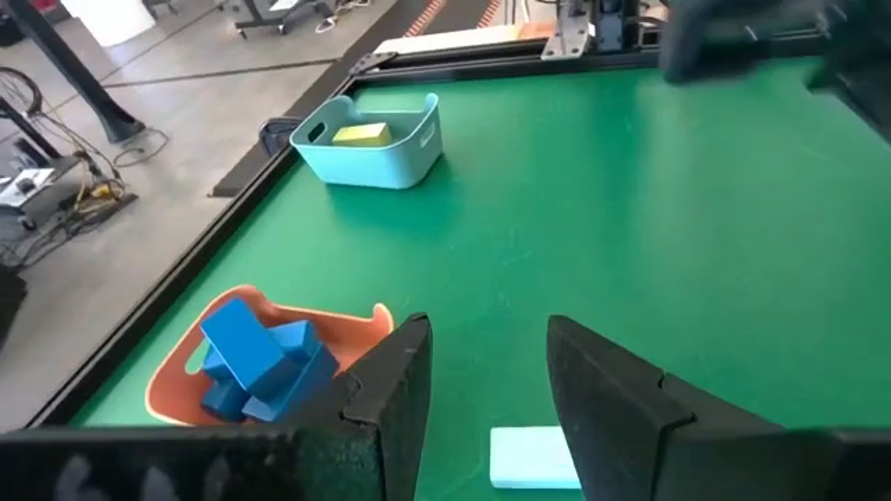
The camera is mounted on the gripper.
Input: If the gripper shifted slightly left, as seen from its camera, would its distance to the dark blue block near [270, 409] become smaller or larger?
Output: smaller
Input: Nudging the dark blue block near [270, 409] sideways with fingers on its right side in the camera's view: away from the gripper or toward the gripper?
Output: away from the gripper
